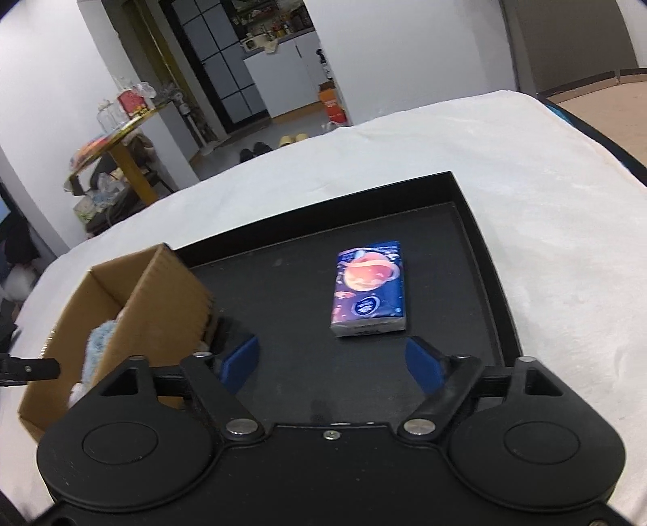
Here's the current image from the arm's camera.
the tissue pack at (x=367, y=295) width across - 0.05 m
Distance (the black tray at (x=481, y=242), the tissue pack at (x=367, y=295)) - 0.09 m
